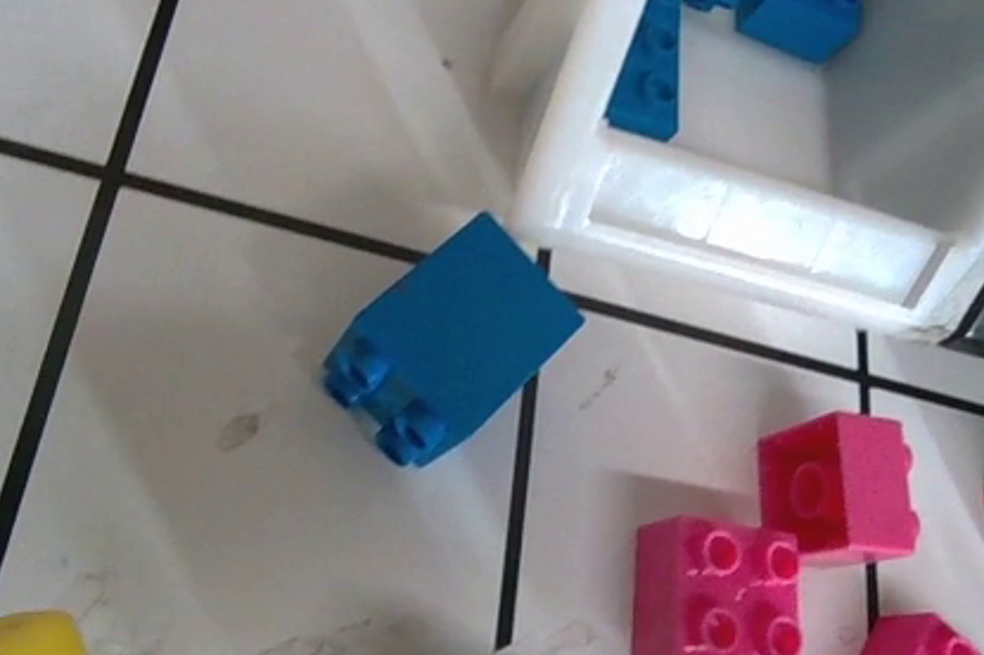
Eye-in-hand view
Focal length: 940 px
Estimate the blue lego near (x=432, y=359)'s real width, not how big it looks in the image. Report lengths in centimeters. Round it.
3 cm

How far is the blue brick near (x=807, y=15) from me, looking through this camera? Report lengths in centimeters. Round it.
28 cm

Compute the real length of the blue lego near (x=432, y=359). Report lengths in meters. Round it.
0.05 m

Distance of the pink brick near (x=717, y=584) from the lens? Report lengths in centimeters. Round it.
20 cm

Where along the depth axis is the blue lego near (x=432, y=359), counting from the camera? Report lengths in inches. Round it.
7 in

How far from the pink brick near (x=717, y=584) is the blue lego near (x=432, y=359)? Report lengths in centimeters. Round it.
8 cm

